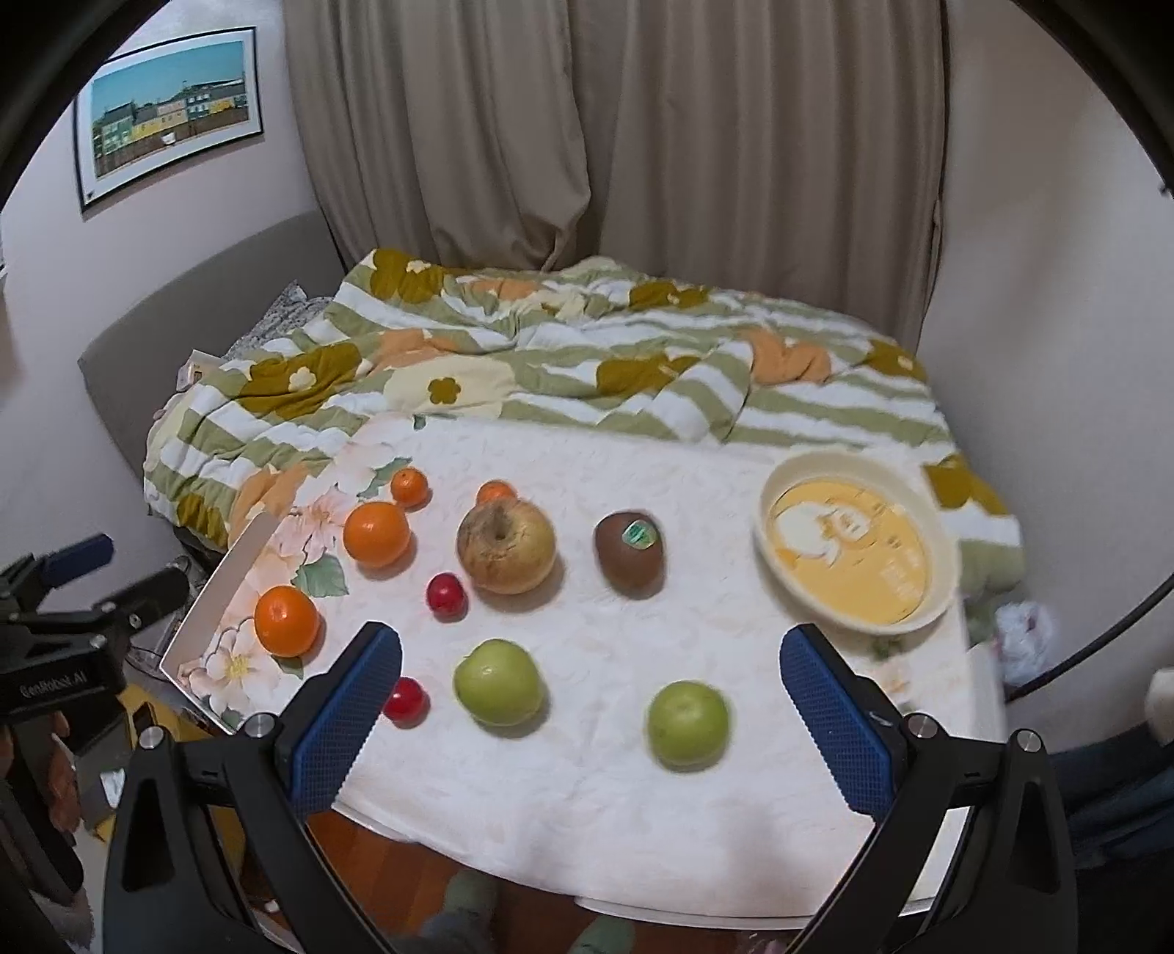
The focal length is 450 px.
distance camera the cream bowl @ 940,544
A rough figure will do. about 31 centimeters
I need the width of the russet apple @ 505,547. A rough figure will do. about 7 centimeters
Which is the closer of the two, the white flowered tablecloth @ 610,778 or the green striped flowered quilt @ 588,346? the white flowered tablecloth
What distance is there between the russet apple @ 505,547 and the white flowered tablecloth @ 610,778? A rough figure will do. about 17 centimeters
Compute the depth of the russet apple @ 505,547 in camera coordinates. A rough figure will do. about 31 centimeters
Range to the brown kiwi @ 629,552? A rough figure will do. about 32 centimeters
